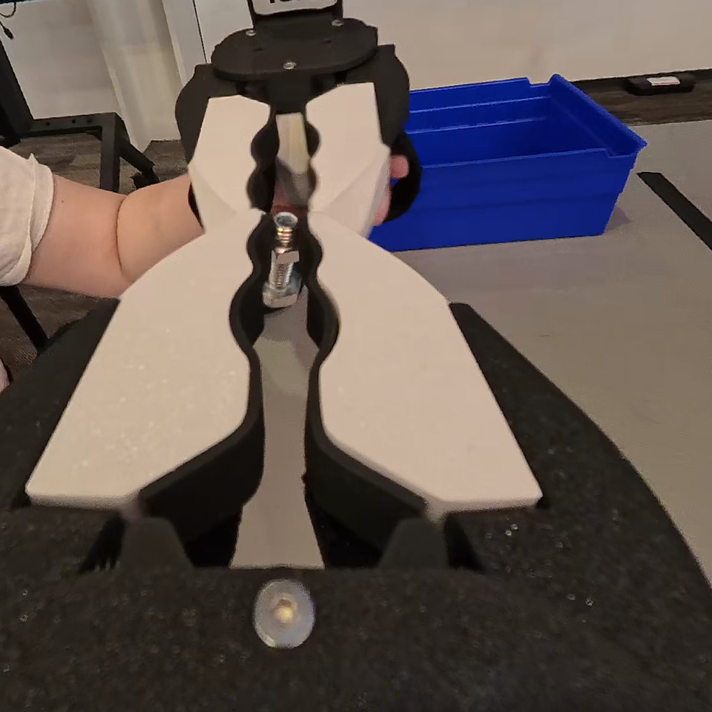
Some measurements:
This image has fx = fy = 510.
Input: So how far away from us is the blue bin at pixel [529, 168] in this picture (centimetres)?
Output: 47
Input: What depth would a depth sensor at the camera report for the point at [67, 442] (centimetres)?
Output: 7
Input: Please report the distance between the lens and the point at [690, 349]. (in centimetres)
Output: 44
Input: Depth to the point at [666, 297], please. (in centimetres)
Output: 48
